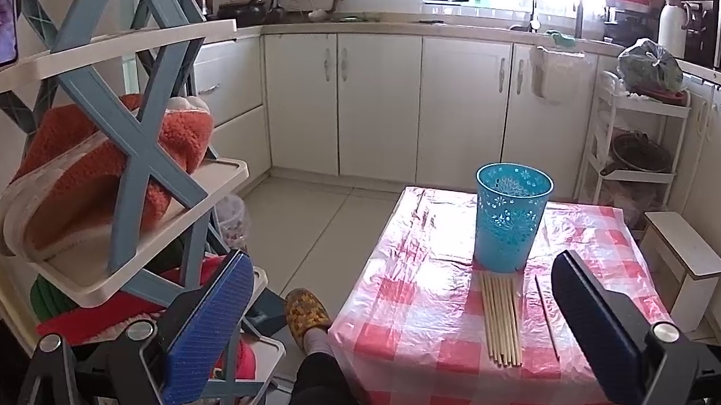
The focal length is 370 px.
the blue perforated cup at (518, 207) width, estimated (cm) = 10.7
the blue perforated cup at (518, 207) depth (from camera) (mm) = 544
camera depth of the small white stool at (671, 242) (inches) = 35.8
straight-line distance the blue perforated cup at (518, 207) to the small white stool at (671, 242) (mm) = 796
